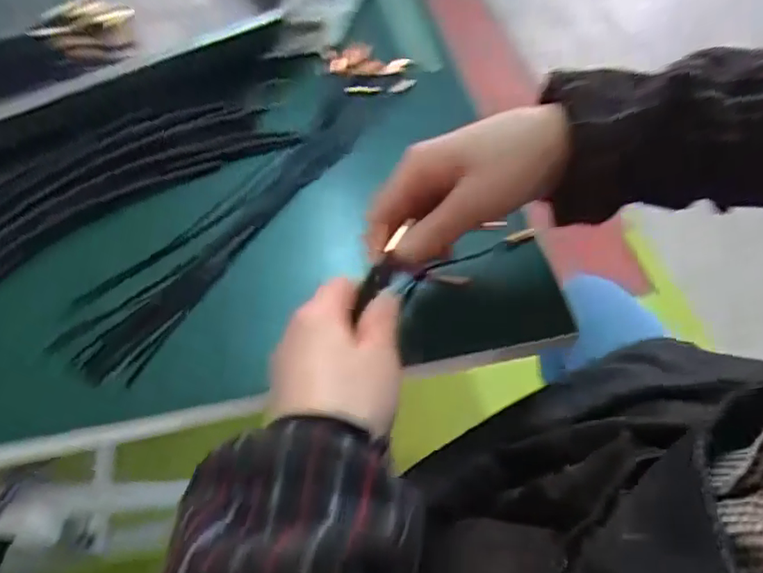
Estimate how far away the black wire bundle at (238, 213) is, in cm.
47.0
